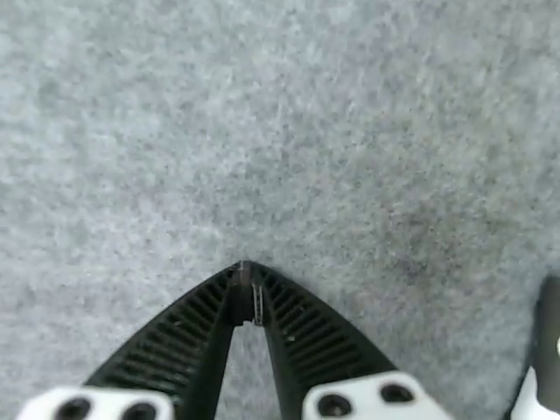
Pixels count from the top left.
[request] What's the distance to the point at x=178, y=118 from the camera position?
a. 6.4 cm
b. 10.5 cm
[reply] b
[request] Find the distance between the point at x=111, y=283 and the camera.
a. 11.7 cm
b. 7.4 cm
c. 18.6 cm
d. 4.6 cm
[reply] a
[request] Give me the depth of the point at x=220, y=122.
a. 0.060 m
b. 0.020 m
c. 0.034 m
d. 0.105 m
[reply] d
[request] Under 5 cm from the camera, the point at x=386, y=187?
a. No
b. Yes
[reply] a
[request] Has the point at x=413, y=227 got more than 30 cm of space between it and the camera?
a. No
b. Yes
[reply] a
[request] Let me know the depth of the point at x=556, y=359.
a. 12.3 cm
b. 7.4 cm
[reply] a
